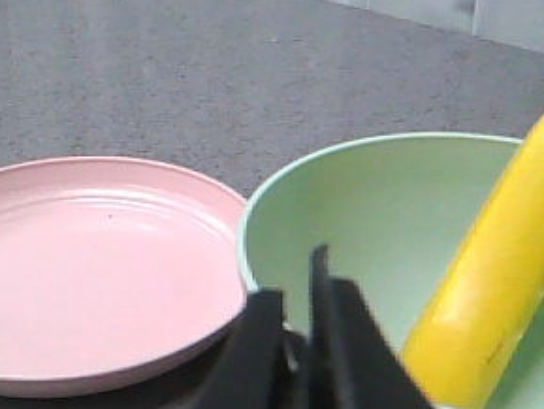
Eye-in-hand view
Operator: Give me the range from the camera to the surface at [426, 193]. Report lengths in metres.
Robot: 0.445 metres
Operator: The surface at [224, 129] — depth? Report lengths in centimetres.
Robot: 66.3 centimetres
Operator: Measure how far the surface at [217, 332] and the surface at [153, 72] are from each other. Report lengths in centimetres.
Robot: 37.8 centimetres
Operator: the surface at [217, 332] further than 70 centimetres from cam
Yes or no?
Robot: no
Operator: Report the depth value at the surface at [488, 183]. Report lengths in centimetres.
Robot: 44.1 centimetres
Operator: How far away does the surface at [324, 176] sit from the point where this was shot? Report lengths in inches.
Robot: 16.6 inches
